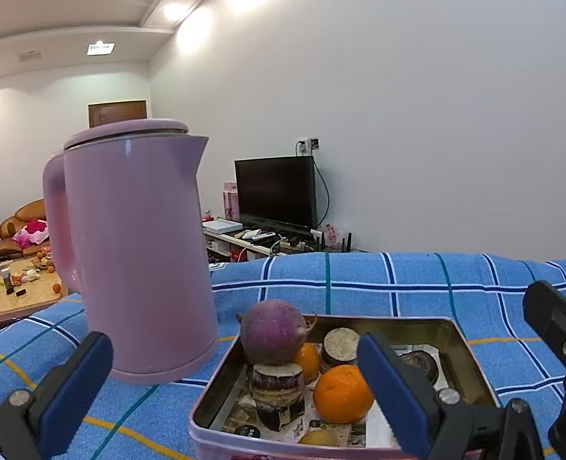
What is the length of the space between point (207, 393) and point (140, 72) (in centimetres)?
481.8

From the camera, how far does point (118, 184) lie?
0.19 meters

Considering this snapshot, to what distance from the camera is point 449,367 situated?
0.732ft

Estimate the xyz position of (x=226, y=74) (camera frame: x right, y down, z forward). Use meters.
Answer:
(-0.452, -1.408, 2.369)

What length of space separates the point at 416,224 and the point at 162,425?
4.840 ft

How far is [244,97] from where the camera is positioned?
2264mm

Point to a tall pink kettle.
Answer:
(141, 257)

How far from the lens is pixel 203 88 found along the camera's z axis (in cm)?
270.4

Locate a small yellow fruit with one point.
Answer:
[316,439]

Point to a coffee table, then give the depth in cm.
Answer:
(28, 304), 95.8 cm

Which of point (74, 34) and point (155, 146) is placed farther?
point (74, 34)

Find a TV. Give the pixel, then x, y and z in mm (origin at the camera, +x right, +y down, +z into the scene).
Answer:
(275, 192), at (-44, -253, 1986)

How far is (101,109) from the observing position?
340.1cm

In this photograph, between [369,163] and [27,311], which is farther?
[369,163]

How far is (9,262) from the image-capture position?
1.60m

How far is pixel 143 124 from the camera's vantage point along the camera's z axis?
0.20m

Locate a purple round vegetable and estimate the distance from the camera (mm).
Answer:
[273,337], 195 mm

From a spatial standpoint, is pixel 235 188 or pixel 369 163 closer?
pixel 369 163

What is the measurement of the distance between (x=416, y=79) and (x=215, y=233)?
1.71 meters

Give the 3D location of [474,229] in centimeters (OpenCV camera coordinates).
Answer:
(90.6, -1.9, 117.7)

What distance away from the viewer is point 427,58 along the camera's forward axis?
1.15 metres

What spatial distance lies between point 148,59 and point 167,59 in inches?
29.32
